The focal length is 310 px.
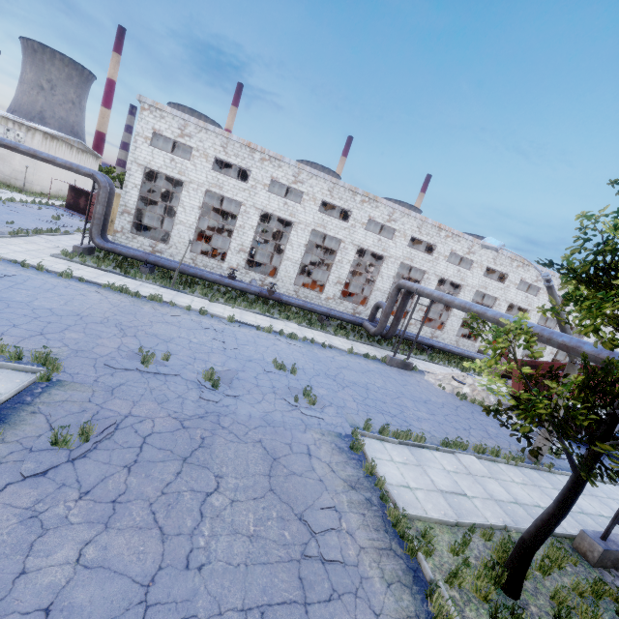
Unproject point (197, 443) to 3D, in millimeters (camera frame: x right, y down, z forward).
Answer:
(-2686, 3221, 7441)

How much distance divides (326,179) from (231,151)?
25.4 ft

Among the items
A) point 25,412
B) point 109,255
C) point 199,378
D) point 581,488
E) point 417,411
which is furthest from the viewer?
point 109,255

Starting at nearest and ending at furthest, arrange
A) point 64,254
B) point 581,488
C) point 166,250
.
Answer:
1. point 581,488
2. point 64,254
3. point 166,250

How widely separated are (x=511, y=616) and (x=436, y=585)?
179cm

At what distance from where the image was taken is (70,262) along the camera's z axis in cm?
1773

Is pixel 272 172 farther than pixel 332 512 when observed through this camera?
Yes

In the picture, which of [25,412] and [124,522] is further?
[25,412]

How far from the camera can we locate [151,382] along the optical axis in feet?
30.1

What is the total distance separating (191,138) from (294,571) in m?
26.3

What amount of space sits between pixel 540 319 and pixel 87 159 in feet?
247

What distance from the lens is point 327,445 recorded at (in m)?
9.16

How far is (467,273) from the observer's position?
101 ft

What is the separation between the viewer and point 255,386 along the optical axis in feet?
36.5

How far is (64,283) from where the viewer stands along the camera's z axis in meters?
14.3

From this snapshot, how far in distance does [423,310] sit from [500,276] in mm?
21852

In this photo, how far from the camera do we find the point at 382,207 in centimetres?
2733

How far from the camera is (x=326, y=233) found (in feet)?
88.4

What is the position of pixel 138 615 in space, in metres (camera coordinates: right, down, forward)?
(-2.25, 4.03, 4.08)

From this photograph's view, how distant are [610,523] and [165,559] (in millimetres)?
10789

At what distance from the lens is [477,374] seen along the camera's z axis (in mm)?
25781

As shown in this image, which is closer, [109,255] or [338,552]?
[338,552]

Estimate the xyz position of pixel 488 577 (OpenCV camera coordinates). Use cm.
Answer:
(344, 514, 593)
